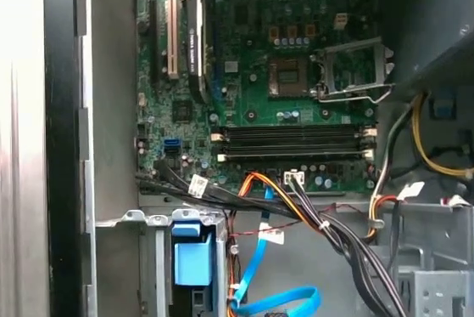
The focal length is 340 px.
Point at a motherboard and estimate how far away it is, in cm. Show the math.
Location: (259, 80)
Opposite edges: (138, 92), (386, 92)
Size in the image = 386 − 138 = 248 px
True size ≈ 24.6 cm
Distance from the camera = focal length × true size ÷ size in the image = 340 × 24.6 ÷ 248 = 33.7 cm
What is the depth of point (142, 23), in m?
0.354
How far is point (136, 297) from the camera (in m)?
0.353
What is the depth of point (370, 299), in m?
0.237
